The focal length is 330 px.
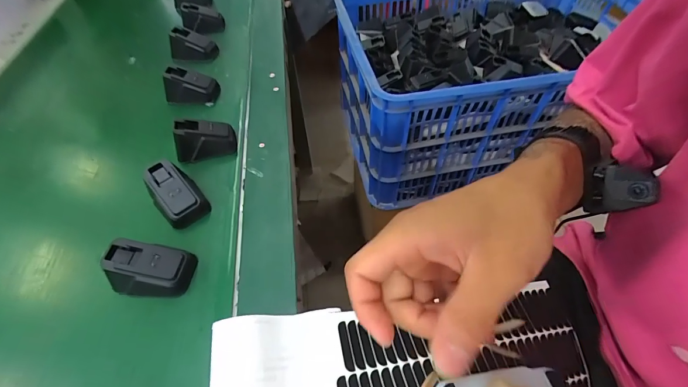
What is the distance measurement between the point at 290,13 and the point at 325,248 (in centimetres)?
63.5

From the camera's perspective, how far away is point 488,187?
0.181 meters

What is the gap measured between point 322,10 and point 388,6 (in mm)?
160

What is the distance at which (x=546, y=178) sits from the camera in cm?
19.7

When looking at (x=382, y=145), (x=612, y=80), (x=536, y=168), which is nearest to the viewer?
(x=536, y=168)

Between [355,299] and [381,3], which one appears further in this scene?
[381,3]

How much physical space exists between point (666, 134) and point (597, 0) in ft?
2.128

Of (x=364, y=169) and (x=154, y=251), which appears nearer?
(x=154, y=251)

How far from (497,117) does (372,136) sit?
21.5 cm

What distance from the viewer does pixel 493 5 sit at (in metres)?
0.748

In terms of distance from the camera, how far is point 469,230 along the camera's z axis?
172mm

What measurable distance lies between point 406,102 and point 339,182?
78.9 centimetres

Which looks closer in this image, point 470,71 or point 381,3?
point 470,71

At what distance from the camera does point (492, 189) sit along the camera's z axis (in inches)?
7.10

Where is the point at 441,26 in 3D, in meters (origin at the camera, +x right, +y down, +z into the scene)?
(0.206, -0.351, 0.696)

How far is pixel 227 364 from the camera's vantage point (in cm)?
22.2

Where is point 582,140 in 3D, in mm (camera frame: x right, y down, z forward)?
(186, -42, 260)

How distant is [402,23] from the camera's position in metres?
0.720

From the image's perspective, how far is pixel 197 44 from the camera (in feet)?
1.696

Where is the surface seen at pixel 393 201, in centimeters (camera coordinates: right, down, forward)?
(10.7, 1.9, 71.7)

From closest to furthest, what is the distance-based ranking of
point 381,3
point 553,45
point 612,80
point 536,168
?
point 536,168 < point 612,80 < point 553,45 < point 381,3

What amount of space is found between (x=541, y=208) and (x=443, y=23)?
649mm

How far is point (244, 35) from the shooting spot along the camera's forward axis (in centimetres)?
57.9
